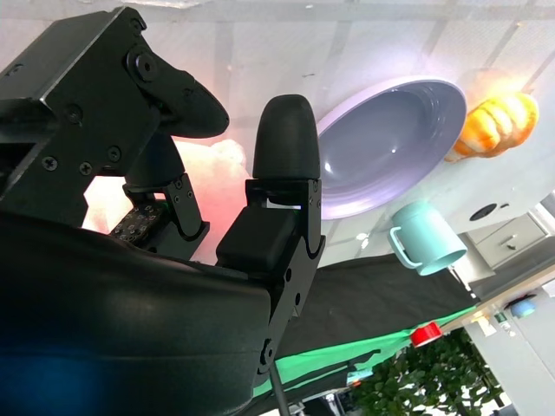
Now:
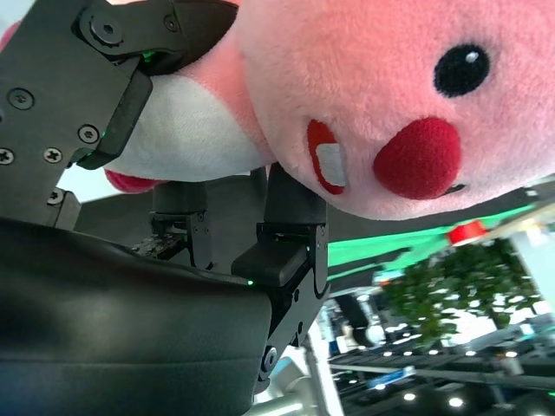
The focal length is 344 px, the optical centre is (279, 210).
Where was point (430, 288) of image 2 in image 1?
[397, 383]
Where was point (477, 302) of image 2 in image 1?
[444, 397]
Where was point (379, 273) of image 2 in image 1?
[352, 374]
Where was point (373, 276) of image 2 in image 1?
[347, 378]
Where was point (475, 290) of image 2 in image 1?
[440, 384]
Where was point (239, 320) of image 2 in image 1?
on the gripper
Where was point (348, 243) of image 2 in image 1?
[327, 350]
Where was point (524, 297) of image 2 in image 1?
[486, 388]
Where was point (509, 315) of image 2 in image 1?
[478, 408]
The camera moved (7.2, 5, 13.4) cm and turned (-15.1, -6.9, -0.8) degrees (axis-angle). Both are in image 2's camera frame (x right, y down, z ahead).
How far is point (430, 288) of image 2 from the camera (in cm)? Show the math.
Same point in image 1: (397, 383)
Lens distortion: small
With the camera's turn undone = (397, 383) rotated by (15.1, 6.9, 0.8) degrees = (430, 288)
Parallax in x = 430 - 430 = 0 px, too small to triangulate
Estimated depth ~ 364.1 cm
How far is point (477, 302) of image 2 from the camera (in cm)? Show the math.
Same point in image 1: (444, 397)
Lens distortion: small
With the camera's turn undone = (444, 397) rotated by (15.1, 6.9, 0.8) degrees = (476, 302)
Parallax in x = 476 - 477 = -1 px, too small to triangulate
Estimated depth ~ 346.7 cm
